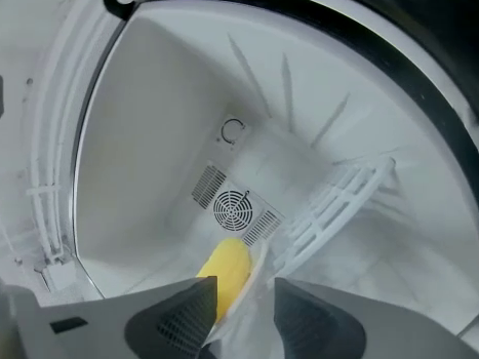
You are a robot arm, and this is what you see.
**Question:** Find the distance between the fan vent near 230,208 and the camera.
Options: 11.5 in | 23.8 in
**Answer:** 11.5 in

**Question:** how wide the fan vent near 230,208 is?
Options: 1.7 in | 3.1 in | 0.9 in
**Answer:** 3.1 in

